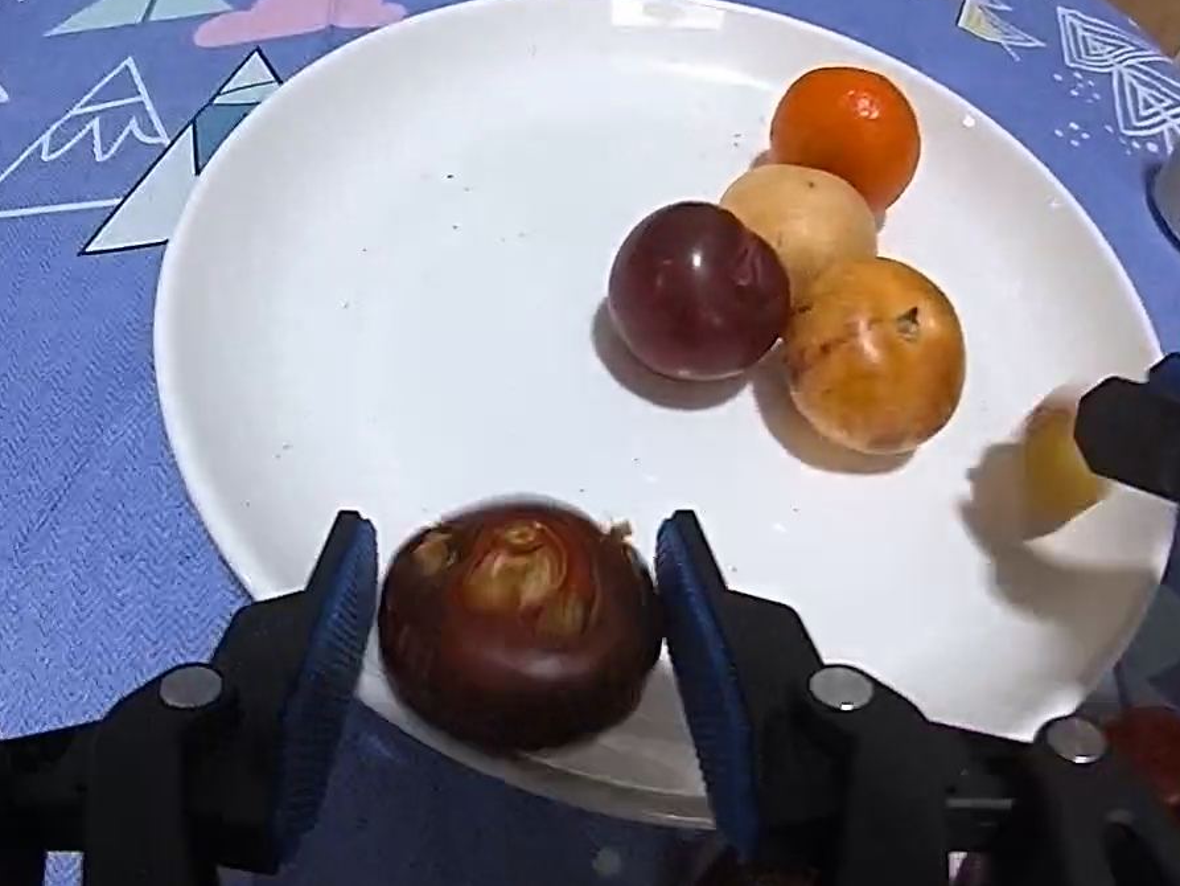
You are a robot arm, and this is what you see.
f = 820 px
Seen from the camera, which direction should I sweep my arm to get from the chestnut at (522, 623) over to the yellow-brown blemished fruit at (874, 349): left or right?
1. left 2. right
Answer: 2. right
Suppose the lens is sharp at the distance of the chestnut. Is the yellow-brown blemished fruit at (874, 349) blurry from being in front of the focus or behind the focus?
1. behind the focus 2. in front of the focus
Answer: 1. behind the focus
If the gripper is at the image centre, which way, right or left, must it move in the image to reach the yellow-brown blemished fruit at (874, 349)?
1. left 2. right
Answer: 2. right
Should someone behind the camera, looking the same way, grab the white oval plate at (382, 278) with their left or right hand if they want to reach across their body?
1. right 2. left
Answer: 1. right
